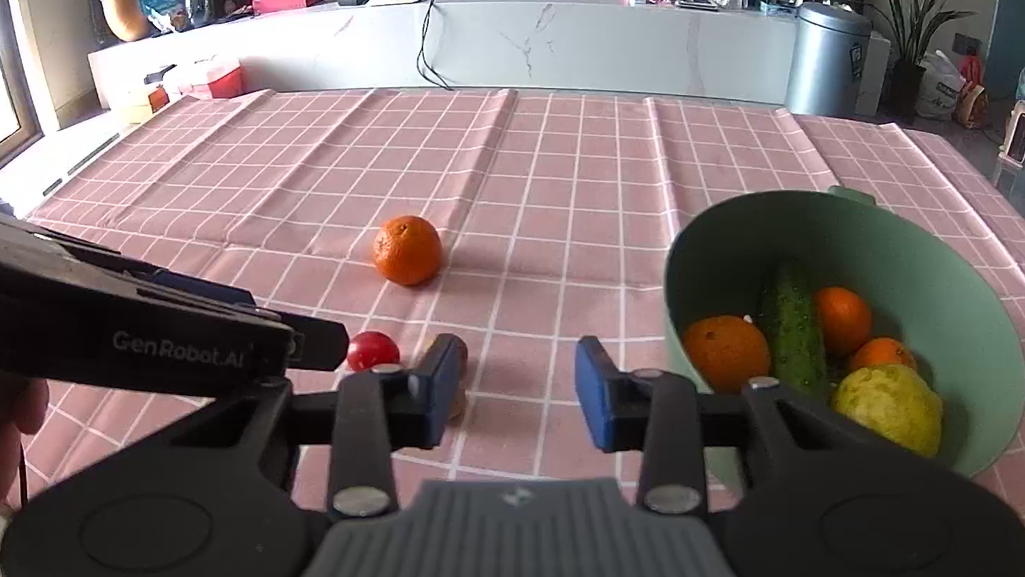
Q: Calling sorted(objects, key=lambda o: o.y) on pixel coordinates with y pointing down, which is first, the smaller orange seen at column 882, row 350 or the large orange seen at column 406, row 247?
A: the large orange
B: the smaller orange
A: A
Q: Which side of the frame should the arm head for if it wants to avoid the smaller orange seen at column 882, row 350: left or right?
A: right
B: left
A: B
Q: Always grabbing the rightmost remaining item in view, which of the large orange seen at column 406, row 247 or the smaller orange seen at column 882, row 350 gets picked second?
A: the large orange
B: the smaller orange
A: A
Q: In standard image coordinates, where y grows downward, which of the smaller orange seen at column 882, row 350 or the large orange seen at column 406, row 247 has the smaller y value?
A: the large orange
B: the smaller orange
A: A
